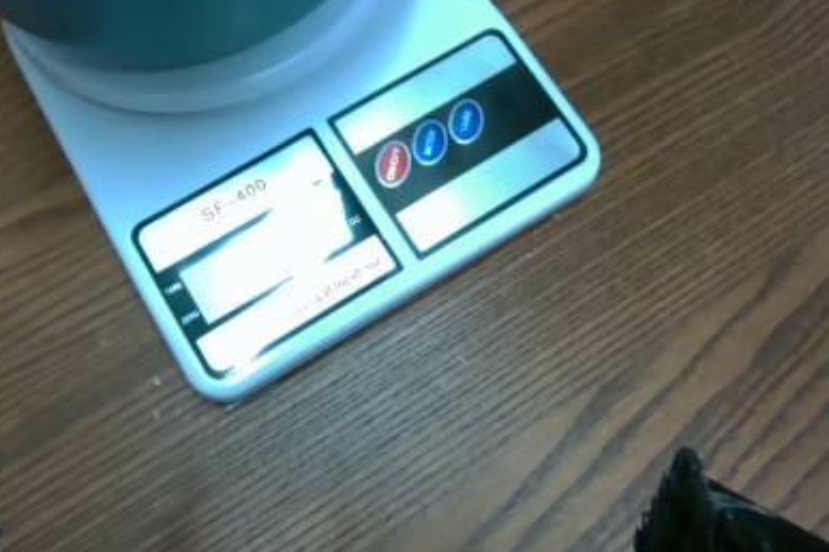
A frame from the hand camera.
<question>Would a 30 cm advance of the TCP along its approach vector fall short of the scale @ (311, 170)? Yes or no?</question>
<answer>no</answer>
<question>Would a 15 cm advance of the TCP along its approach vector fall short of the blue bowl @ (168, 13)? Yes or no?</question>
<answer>no</answer>
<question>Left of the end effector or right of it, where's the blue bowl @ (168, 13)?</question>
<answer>left</answer>
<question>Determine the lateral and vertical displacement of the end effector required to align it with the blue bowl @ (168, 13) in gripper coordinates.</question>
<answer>3.9 cm to the left and 5.1 cm up</answer>
